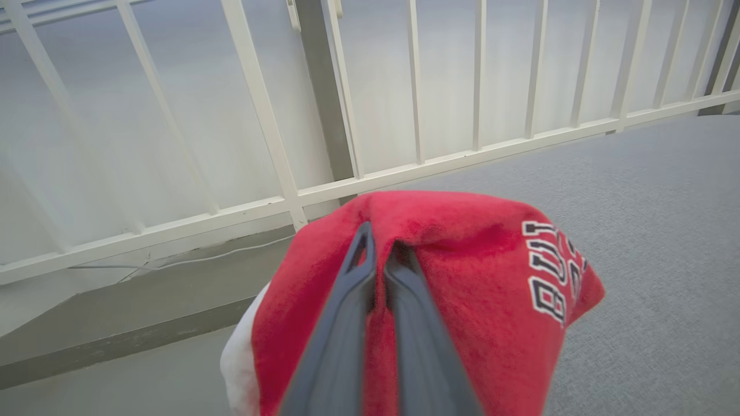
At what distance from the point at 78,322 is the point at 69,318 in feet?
0.167

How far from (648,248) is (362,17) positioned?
2.818 feet

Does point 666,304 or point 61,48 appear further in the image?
point 61,48

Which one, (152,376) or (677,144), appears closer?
(677,144)

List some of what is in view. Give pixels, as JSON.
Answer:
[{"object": "garment", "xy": [549, 277]}]

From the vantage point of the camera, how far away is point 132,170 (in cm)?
85.2

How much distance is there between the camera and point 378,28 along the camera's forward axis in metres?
0.839

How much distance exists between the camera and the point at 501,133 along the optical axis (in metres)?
1.034

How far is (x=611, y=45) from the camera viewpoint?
35.33 inches

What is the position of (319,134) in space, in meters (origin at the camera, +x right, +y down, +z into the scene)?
(-0.163, -0.243, 0.952)

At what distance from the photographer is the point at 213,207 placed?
2.390 feet

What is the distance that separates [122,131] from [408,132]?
88.2 centimetres

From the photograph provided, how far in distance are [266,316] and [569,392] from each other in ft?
0.695

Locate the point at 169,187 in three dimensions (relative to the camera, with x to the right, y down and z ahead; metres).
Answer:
(-0.640, -0.063, 0.899)

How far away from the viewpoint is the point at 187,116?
0.827 meters

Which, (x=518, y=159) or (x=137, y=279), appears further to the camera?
(x=137, y=279)

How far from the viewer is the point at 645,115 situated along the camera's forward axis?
0.913 metres

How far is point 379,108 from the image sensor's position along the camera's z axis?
0.944 m
